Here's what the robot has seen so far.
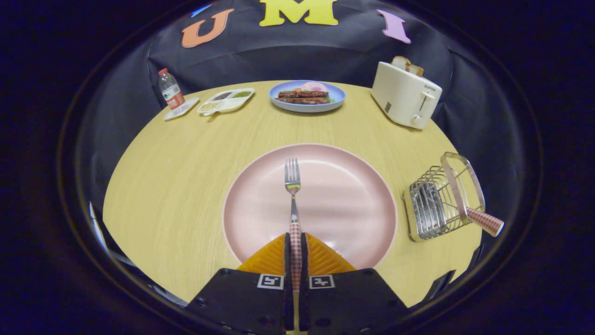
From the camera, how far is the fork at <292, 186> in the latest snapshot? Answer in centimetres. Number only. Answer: 18.7
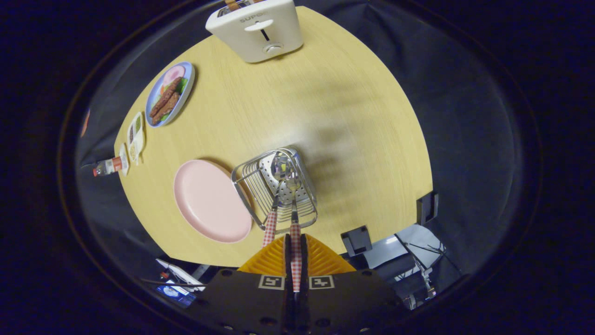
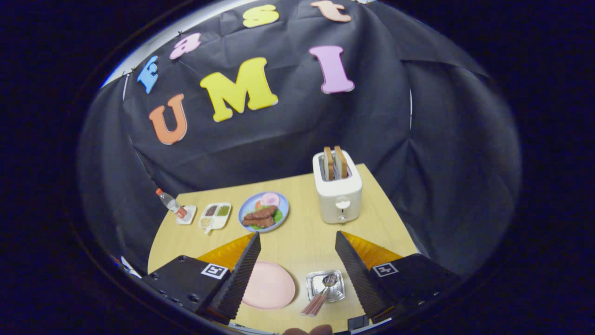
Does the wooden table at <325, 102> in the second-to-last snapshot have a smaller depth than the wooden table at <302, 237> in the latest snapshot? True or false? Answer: true
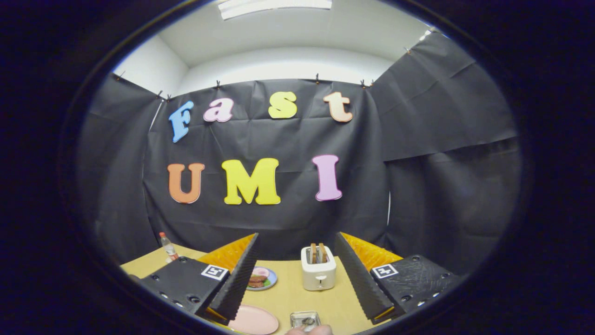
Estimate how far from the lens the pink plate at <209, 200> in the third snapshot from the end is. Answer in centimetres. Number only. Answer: 26.8
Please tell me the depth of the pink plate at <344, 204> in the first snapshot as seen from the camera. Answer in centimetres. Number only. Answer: 17.2
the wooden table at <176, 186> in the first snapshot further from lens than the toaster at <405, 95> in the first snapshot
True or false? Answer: false
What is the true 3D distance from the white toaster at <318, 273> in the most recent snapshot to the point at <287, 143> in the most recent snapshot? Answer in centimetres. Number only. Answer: 82.2
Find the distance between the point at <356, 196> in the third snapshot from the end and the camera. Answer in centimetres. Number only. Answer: 26.1
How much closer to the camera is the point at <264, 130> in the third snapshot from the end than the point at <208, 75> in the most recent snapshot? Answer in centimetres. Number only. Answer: 72.7
